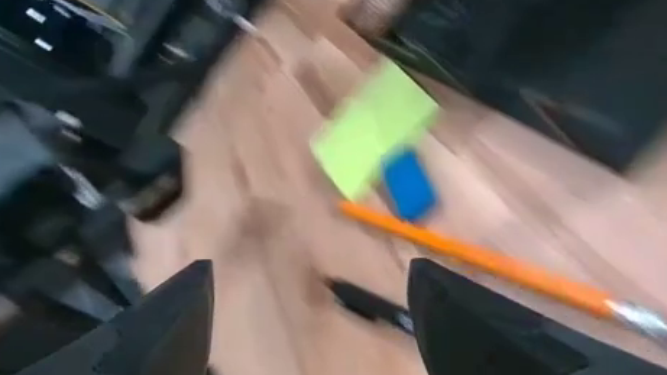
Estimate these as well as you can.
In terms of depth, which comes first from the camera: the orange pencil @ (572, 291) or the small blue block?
The orange pencil.

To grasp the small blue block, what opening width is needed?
2.2 cm.

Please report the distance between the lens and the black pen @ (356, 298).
24.0 cm.

